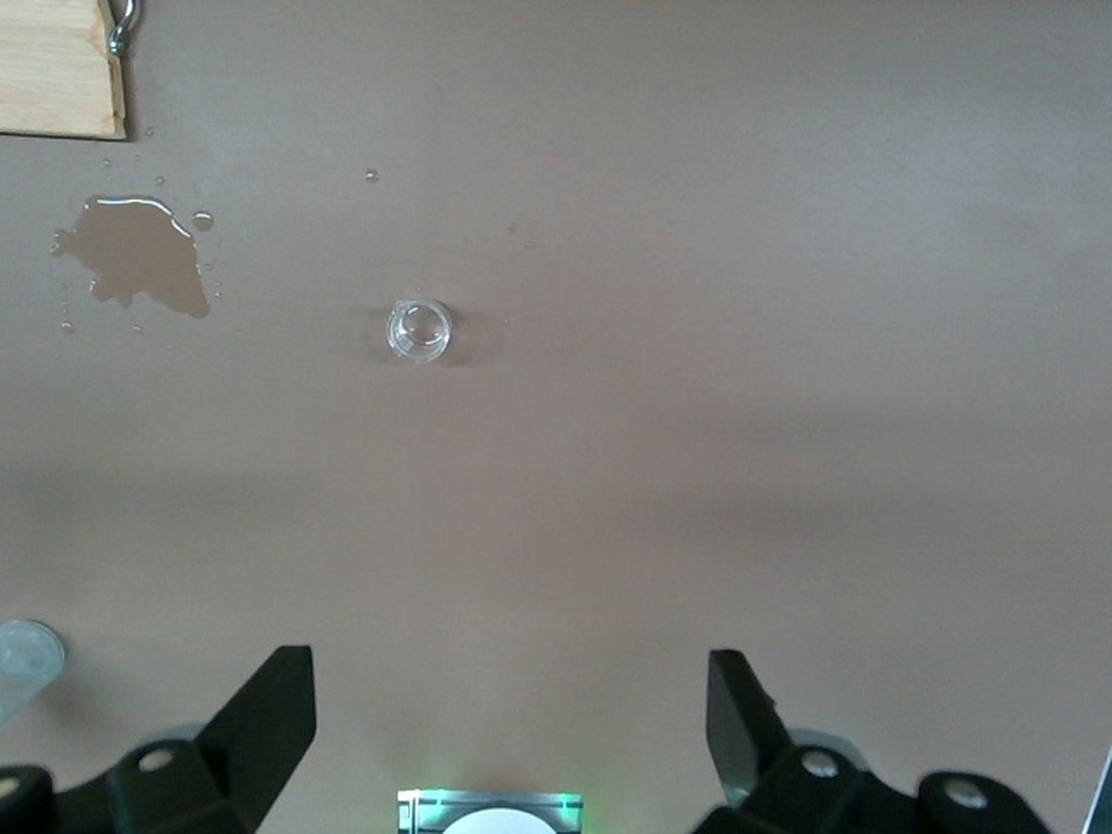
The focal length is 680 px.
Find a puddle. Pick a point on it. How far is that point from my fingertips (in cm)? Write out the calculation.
Where the fingertips would meet: at (516, 664), depth ~ 16.4 cm
Puddle: at (129, 238), depth ~ 56.1 cm
Ahead = object depth - fingertip depth = 56.1 - 16.4 = 39.7 cm
Right of the fingertips ~ -35.3 cm
Down from the fingertips ~ -21.2 cm
Straight-line distance = sqrt(ahead**2 + right**2 + down**2) = sqrt(39.7**2 + (-35.3)**2 + (-21.2)**2) = 57.2 cm
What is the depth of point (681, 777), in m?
0.727
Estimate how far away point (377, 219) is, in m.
0.566
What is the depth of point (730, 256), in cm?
58.8
